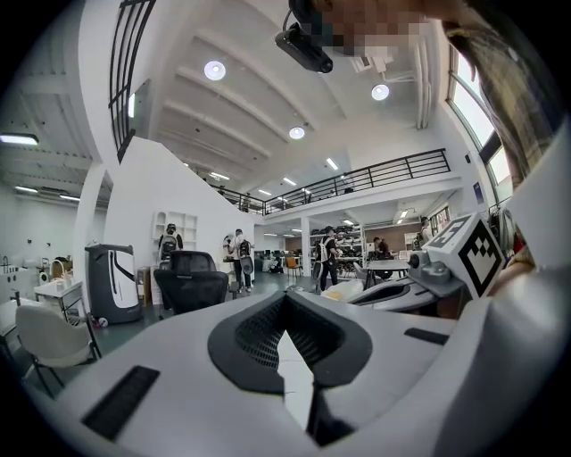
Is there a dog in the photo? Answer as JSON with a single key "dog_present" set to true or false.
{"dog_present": false}
What's farther from the viewpoint: point 343,205 or point 242,181?
point 242,181
For this image, determine the depth of the spot at 189,285. Measure in m.
0.70 metres
Distance of point 235,185 from camera < 3 metres?
no
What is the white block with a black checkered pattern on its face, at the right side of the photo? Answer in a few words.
A block with a fiducial marker
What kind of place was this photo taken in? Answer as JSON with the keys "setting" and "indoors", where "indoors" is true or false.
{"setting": "large open workspace with a high ceiling", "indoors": true}
